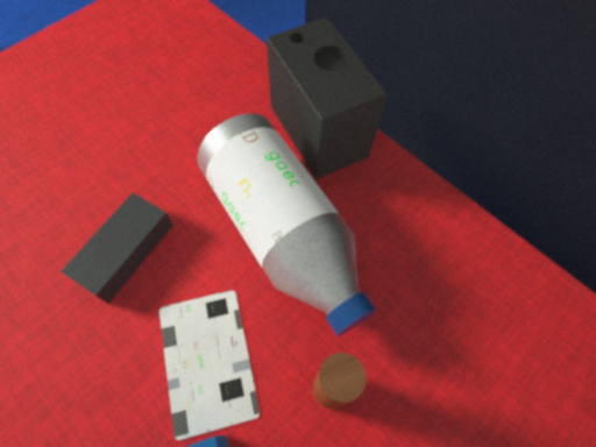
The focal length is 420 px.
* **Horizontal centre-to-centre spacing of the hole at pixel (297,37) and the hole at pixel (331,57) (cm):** 3 centimetres
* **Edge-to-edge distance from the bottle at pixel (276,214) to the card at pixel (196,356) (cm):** 3 centimetres
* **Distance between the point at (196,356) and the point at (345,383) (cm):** 12 centimetres
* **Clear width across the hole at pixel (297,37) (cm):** 1 centimetre
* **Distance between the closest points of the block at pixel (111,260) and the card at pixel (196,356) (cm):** 3 centimetres
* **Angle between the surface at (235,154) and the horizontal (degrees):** 20 deg
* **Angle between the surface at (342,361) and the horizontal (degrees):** 0 deg
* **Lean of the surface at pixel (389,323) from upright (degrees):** 90 deg
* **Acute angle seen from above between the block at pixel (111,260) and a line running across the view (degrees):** 58 deg
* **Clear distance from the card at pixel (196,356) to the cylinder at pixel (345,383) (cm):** 4 centimetres
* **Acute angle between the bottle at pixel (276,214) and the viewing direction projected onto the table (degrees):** 34 deg
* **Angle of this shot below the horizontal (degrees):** 64 deg
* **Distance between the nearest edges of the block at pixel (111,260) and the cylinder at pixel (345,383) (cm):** 15 centimetres
